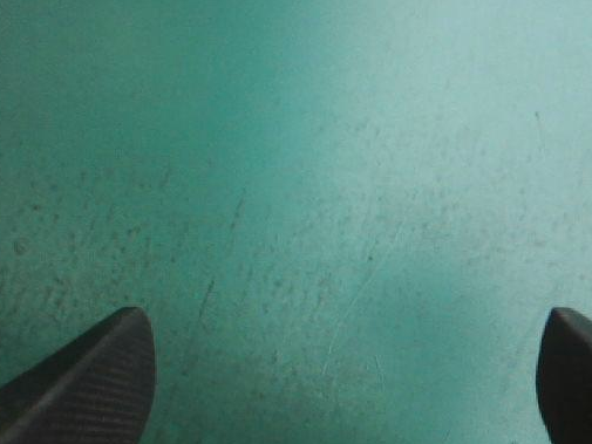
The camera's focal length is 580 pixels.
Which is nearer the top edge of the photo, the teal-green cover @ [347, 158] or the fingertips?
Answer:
the teal-green cover @ [347, 158]
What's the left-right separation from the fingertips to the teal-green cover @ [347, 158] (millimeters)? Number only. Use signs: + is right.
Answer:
3
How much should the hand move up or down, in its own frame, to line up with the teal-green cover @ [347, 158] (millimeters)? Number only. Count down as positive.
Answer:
21
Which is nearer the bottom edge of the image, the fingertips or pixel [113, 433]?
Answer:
pixel [113, 433]
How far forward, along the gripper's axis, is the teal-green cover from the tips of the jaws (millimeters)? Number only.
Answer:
205
